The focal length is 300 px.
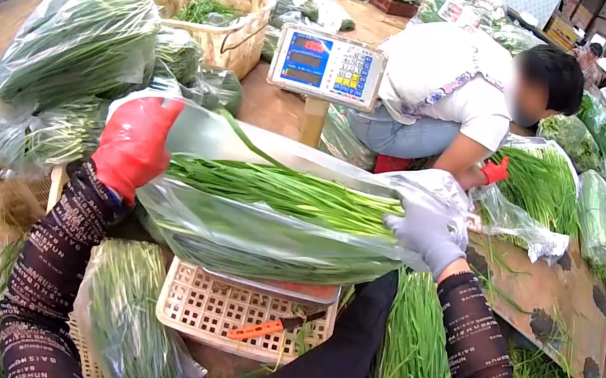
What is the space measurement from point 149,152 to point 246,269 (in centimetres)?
32.1

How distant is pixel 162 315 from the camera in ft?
1.802

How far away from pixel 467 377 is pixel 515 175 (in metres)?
0.868

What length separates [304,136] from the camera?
2.512ft

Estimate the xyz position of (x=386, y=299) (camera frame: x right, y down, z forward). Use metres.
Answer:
(0.202, 0.265, 0.666)

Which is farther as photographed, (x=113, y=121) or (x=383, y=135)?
(x=383, y=135)

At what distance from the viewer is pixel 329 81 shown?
605 millimetres

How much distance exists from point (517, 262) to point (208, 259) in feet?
3.221

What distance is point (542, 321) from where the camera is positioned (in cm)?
71.4

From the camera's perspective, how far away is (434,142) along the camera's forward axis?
0.816 m

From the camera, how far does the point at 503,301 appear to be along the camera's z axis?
0.735 metres

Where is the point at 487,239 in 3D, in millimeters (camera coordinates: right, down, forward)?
(619, 164, 855)

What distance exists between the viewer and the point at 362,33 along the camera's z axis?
5.861ft

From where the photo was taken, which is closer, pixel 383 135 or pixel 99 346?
pixel 99 346

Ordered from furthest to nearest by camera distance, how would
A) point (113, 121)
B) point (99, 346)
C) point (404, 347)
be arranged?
point (404, 347) > point (99, 346) > point (113, 121)

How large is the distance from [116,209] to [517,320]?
1068mm

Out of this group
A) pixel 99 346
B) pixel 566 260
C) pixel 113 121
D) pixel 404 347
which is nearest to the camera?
pixel 113 121

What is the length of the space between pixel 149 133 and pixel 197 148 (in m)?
0.575

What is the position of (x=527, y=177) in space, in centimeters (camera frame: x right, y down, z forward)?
(78.2, -5.1, 82.5)

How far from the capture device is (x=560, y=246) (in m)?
0.801

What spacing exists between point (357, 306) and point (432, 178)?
417mm

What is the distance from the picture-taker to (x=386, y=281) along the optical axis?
713 millimetres
